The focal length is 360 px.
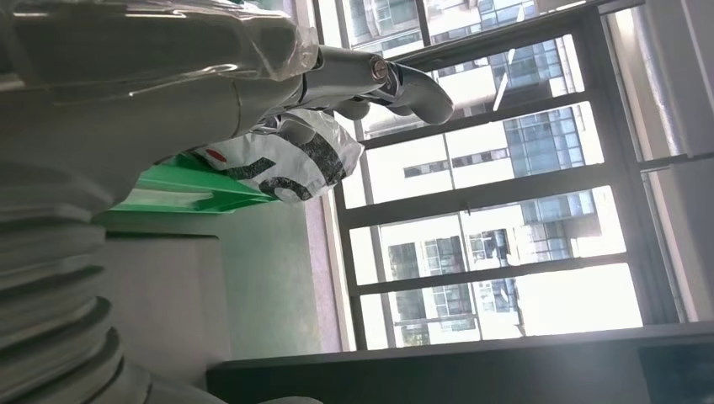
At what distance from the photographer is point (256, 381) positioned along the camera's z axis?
38.3 centimetres

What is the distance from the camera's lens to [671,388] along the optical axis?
0.265m

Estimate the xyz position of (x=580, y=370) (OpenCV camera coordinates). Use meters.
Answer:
(0.177, 0.132, 0.286)

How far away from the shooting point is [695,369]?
26.1cm

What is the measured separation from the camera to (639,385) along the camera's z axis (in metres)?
0.271

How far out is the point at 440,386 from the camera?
12.68 inches

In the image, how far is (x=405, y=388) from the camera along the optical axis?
332 millimetres

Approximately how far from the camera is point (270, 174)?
0.336 meters

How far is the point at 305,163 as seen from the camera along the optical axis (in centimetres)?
32.6

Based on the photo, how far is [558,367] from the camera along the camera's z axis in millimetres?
292
